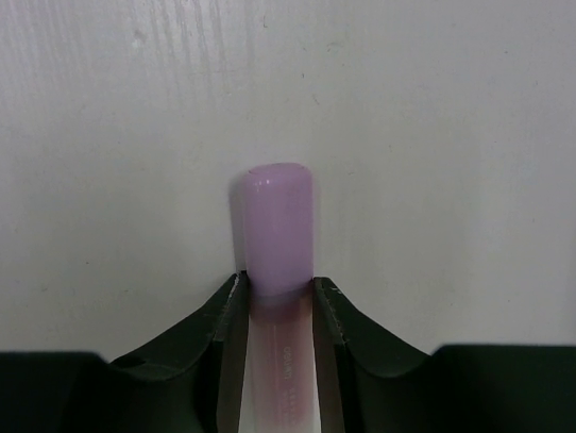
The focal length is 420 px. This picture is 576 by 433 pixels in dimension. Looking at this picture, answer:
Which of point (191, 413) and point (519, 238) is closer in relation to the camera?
point (191, 413)

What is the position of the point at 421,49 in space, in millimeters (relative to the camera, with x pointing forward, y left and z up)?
(154, -48, 61)

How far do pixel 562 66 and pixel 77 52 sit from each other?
188 millimetres

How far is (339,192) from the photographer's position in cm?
15.6

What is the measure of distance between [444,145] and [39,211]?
146mm

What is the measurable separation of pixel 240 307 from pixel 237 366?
0.017 meters

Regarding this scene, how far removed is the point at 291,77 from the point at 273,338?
0.289 feet

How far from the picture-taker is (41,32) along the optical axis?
11.1 centimetres

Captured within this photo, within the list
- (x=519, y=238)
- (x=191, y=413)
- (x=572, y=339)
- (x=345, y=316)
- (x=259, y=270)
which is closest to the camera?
(x=191, y=413)

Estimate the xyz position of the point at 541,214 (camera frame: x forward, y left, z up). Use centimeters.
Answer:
(19.8, -12.0, 0.1)

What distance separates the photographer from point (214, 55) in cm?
12.8

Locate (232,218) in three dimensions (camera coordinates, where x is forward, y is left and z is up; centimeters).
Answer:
(14.3, 1.9, -0.1)

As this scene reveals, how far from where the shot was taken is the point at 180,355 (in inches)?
3.01

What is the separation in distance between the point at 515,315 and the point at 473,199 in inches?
2.88

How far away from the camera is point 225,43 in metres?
0.129

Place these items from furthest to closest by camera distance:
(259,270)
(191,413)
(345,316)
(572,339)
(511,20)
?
(572,339) → (511,20) → (259,270) → (345,316) → (191,413)

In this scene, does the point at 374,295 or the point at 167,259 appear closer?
the point at 167,259

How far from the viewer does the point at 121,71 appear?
0.120 metres

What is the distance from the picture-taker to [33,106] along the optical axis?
0.114m

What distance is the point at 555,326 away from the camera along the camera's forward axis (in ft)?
0.737

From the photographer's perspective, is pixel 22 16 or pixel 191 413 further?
pixel 22 16

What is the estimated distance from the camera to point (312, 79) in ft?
0.464

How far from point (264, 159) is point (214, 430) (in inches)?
3.49
